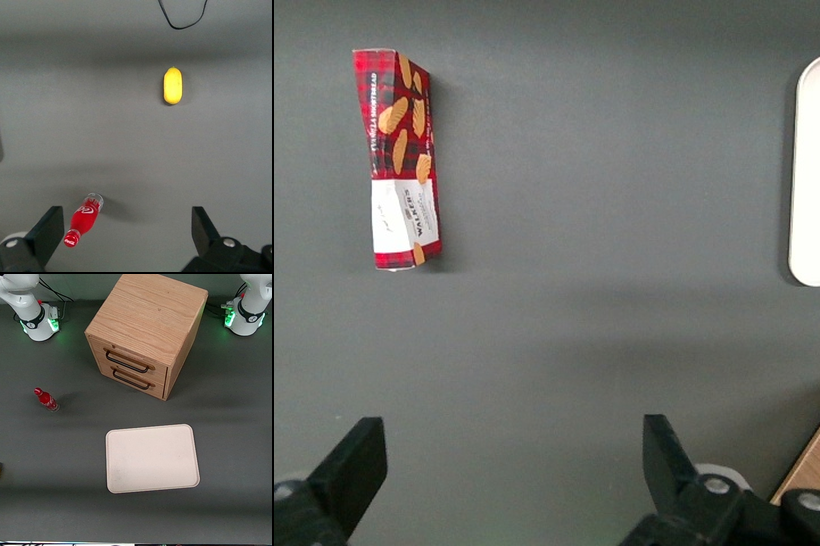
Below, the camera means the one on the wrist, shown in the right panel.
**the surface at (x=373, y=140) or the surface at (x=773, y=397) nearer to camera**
the surface at (x=373, y=140)

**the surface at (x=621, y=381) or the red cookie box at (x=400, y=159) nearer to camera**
the red cookie box at (x=400, y=159)

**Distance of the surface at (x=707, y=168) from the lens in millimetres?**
524 millimetres

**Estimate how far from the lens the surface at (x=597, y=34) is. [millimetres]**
497 millimetres

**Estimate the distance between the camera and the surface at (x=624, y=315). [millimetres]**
562 millimetres

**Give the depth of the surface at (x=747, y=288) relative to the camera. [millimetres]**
552 millimetres

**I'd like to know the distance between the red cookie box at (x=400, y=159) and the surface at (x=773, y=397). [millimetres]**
547 millimetres

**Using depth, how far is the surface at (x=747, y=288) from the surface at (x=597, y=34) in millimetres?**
351 millimetres

